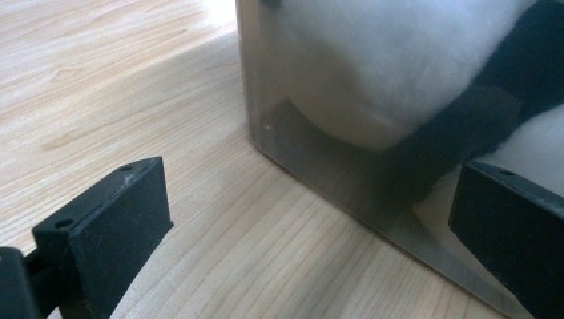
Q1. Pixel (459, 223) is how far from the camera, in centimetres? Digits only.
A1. 8.6

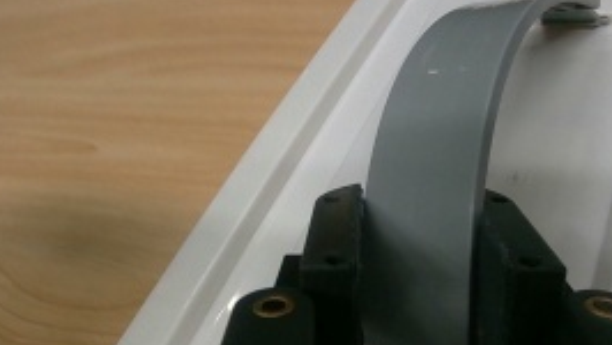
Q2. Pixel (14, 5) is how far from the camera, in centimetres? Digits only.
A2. 37.1

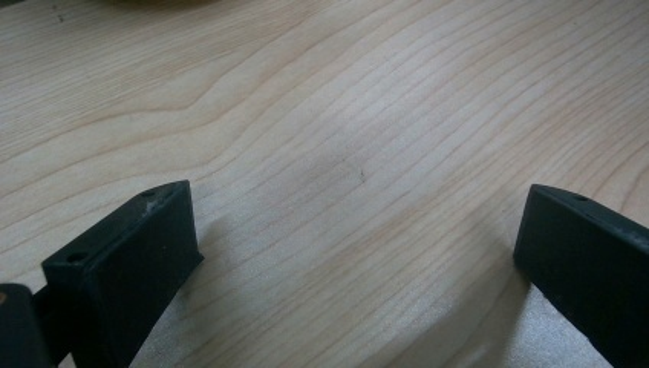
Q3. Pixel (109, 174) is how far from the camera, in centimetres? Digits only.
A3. 10.7

